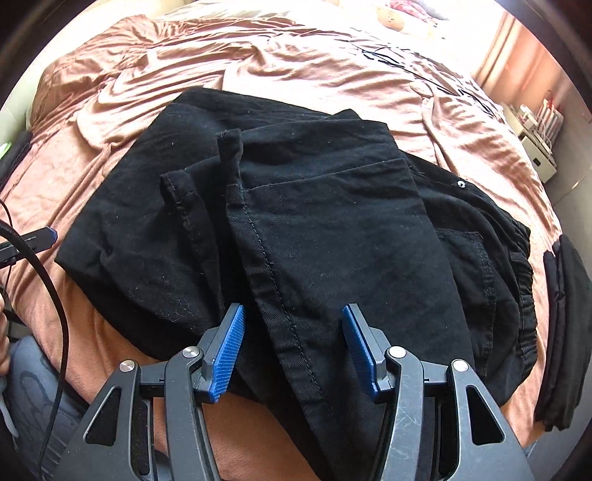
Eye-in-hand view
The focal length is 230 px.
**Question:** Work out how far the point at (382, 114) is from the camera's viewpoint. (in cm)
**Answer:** 28.6 cm

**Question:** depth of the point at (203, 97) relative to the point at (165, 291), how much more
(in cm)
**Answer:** 6.8 cm

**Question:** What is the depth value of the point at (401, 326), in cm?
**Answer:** 12.0 cm

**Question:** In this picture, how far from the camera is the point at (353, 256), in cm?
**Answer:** 13.5 cm

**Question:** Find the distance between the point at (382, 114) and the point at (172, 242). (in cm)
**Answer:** 32.2 cm

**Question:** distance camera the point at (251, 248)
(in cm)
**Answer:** 12.3 cm

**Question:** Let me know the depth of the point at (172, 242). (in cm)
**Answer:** 13.9 cm

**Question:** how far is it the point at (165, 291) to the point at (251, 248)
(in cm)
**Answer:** 5.9 cm

